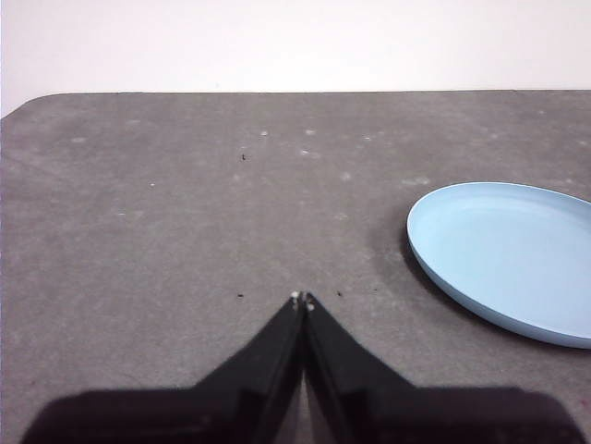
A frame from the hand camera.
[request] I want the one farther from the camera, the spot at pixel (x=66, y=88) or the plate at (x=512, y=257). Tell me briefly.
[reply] The spot at pixel (x=66, y=88) is deeper.
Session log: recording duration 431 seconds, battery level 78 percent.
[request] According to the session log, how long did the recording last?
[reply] The recording lasted 431 seconds.
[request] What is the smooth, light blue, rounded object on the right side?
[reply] A plate
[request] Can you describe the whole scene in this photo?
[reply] A dark gripper reaches in from the bottom over a mottled grey-brown surface. A light blue plate sits on the right, partly cut off by the edge of the photo. Behind the surface is a plain, pale background.
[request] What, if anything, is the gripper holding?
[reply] Nothing
